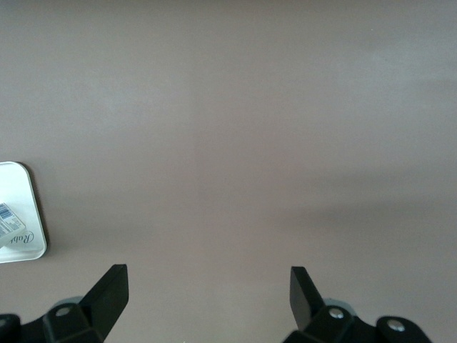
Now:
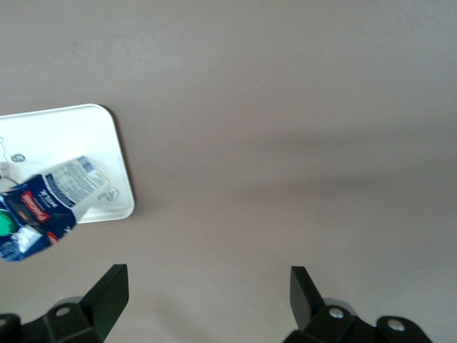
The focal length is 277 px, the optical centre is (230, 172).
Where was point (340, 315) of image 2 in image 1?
on the gripper
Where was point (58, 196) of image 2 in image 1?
out of view
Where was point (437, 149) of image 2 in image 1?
[299, 200]
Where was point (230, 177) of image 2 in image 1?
[128, 223]
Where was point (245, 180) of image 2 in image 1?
[140, 225]
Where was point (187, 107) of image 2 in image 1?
[89, 165]
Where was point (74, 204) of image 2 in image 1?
out of view
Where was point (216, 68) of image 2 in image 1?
[111, 134]
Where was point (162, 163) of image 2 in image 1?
[70, 211]
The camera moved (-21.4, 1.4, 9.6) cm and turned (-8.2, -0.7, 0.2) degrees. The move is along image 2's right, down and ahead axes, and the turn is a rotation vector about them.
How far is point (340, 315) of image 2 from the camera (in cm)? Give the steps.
Match in image 1: it moves with the camera, so can't triangulate
Estimated depth ≈ 10.2 cm
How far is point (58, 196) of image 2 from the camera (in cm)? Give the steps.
Match in image 1: out of view, so can't triangulate
Estimated depth ≈ 42.2 cm
